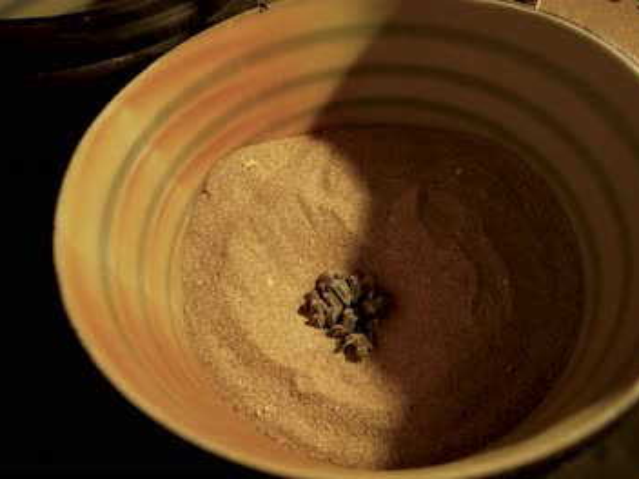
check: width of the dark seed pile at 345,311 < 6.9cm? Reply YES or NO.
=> YES
